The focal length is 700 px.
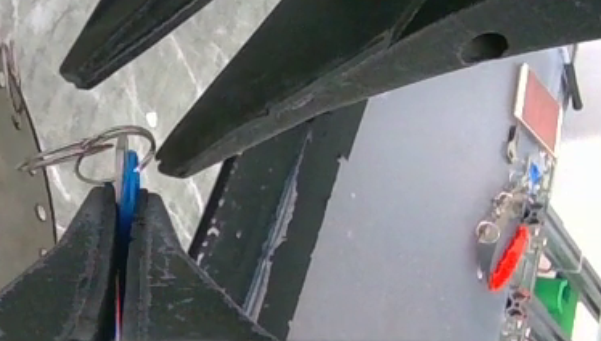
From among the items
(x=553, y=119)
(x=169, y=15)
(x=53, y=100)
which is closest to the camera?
(x=169, y=15)

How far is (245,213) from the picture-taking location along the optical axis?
516 millimetres

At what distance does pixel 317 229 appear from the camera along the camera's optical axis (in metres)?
0.583

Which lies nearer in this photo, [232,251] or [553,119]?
[232,251]

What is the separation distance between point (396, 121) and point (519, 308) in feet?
1.143

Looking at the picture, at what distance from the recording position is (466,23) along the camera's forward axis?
0.151 m

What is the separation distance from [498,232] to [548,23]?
754 millimetres

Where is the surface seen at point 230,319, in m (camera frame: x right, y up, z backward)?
(-0.008, -0.017, -0.082)

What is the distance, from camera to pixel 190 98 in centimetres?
47.0

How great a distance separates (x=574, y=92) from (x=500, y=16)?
0.994 m

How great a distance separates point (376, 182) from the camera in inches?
25.89

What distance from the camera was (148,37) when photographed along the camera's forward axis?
0.480ft

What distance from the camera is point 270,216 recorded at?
537 millimetres

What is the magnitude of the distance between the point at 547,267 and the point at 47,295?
3.224 ft

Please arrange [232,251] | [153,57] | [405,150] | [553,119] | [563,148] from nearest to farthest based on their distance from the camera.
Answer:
[153,57] → [232,251] → [405,150] → [553,119] → [563,148]

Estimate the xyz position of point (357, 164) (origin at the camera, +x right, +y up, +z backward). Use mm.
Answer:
(47, 6, -631)

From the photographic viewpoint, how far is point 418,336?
0.726m

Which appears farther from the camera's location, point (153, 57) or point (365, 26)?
point (153, 57)

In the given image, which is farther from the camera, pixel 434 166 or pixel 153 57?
pixel 434 166

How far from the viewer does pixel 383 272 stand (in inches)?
26.35

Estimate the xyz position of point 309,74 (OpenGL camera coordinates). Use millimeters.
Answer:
(1, 22, -161)

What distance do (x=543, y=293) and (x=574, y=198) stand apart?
293 millimetres

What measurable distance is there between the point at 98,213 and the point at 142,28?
4.5 cm
